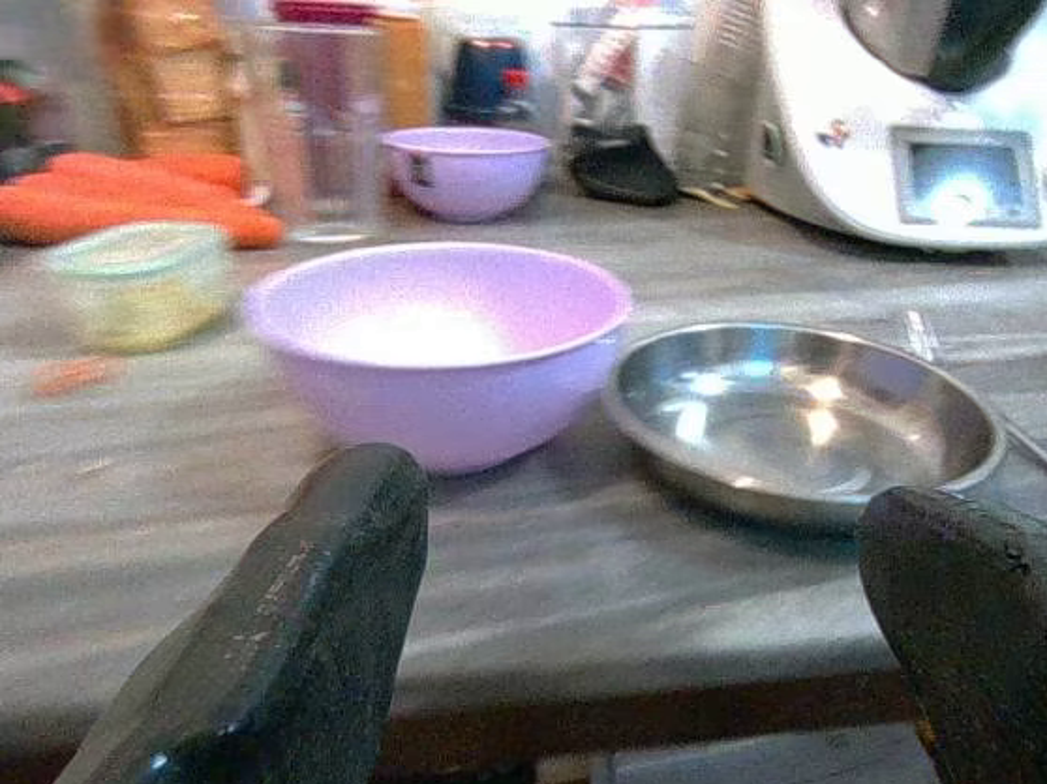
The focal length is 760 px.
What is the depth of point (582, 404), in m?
0.284
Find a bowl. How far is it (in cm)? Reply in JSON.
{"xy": [434, 342], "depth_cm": 34.4}
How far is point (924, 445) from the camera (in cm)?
32.0
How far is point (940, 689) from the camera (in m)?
0.085
